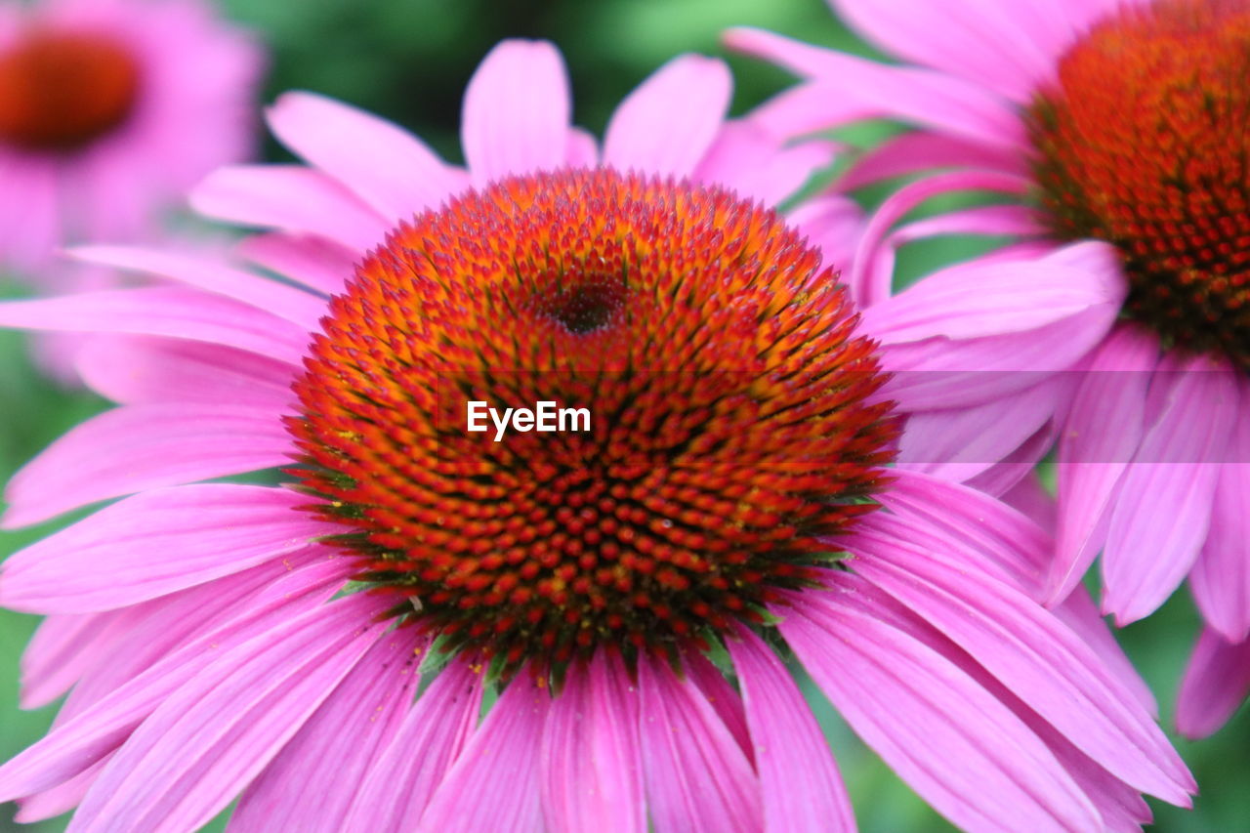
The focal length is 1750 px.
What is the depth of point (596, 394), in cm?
10.8
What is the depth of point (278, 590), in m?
0.115
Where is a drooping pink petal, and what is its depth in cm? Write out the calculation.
Location: (1034, 663)
Endpoints: (874, 548), (1191, 788)
Size in the image = √((1191 − 874)² + (788 − 548)²) = 398 px
Actual size ≈ 2.4 cm
Depth = focal length × actual size / size in the image = 1750 × 2.4 / 398 = 10.6 cm
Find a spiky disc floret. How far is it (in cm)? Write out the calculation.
Location: (650, 380)
Endpoints: (295, 431), (880, 405)
Size in the image = √((880 − 295)² + (431 − 405)²) = 586 px
Actual size ≈ 3.7 cm
Depth = focal length × actual size / size in the image = 1750 × 3.7 / 586 = 11.0 cm
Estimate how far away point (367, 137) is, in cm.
14.4
